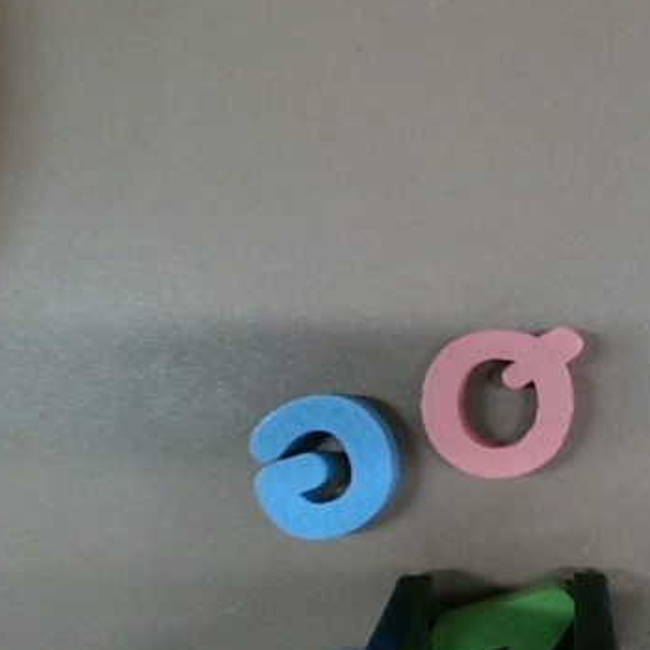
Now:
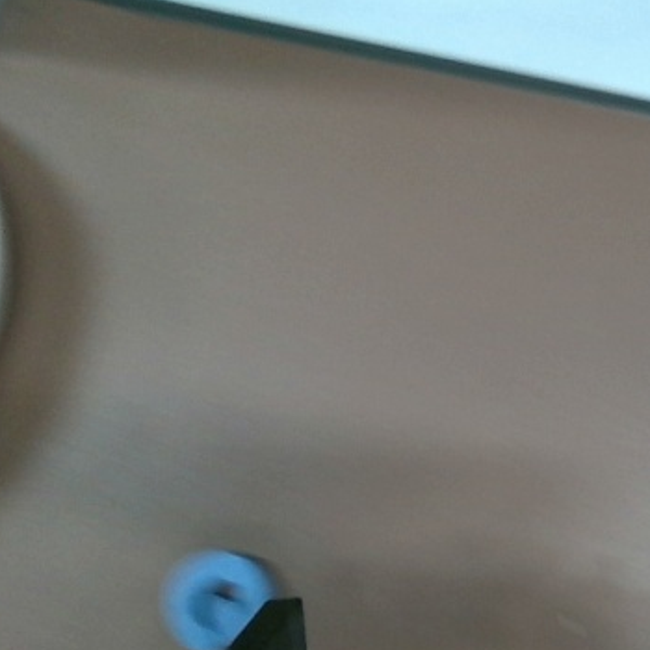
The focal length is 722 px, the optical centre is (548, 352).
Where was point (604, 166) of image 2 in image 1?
out of view
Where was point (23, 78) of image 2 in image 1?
out of view
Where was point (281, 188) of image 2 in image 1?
out of view
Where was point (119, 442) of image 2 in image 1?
[122, 175]
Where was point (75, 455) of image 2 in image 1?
[63, 206]
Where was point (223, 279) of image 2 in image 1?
out of view
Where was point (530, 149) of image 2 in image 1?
out of view
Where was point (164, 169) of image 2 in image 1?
out of view
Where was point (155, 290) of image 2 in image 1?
out of view
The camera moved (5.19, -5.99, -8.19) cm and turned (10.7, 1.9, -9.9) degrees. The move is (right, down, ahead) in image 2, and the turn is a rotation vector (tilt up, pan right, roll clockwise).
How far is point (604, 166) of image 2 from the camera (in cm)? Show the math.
In image 1: out of view, so can't triangulate
Depth ≈ 27.8 cm
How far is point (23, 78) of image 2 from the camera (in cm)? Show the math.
In image 1: out of view, so can't triangulate
Depth ≈ 28.8 cm
